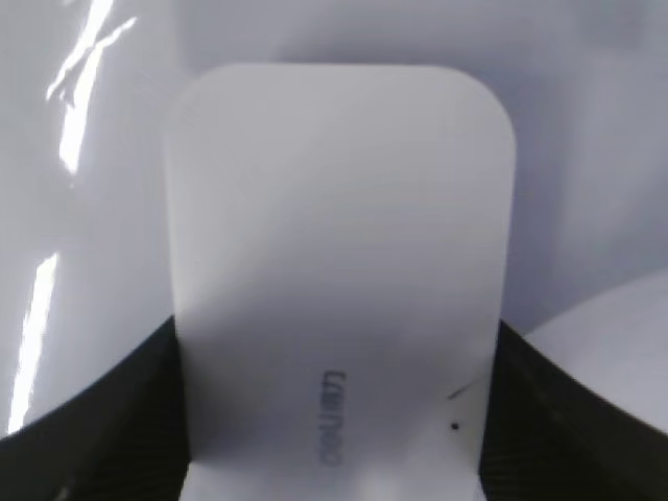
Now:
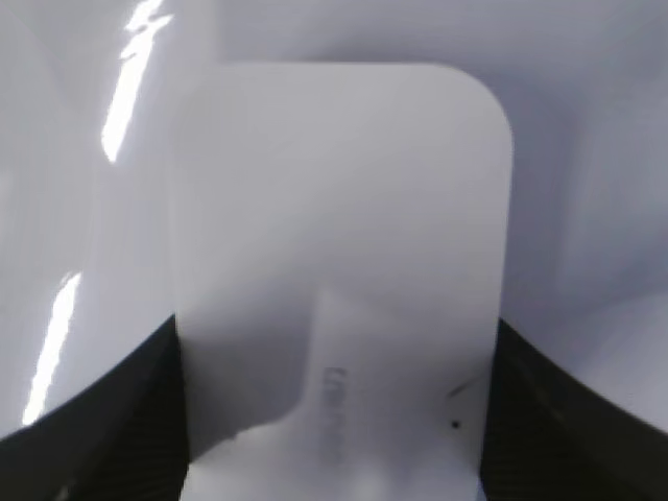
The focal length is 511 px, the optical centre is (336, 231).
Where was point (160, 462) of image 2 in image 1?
on the gripper
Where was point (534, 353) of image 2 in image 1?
on the gripper
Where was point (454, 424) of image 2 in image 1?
moved
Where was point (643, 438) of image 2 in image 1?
on the gripper
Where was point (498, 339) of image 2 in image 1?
on the gripper
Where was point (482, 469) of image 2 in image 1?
on the gripper
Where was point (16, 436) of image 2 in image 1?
on the gripper
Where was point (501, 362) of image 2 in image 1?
on the gripper
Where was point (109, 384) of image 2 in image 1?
on the gripper
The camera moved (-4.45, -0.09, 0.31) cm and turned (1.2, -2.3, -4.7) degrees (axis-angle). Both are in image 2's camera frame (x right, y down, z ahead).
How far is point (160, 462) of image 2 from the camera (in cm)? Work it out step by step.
Match in image 1: it moves with the camera, so can't triangulate
Depth by eye ≈ 8.8 cm
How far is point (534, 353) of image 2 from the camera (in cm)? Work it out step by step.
Match in image 1: it moves with the camera, so can't triangulate
Depth by eye ≈ 9.3 cm
